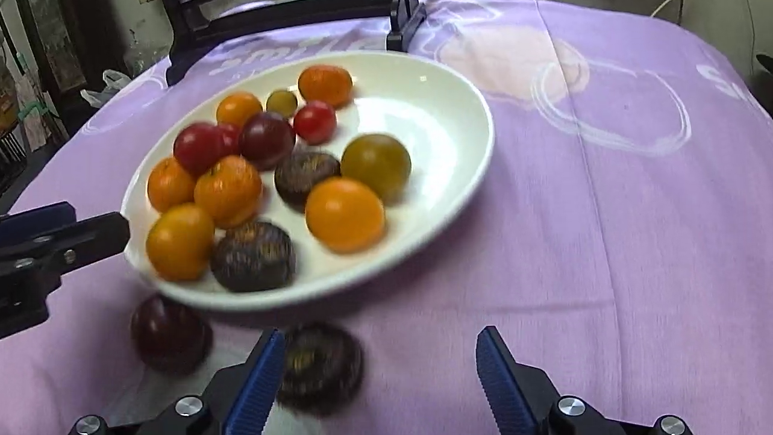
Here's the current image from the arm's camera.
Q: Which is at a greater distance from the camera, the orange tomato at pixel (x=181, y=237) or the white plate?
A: The white plate
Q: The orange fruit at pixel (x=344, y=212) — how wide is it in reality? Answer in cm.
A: About 4.0 centimetres
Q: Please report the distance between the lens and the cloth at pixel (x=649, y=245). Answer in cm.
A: About 16.8 centimetres
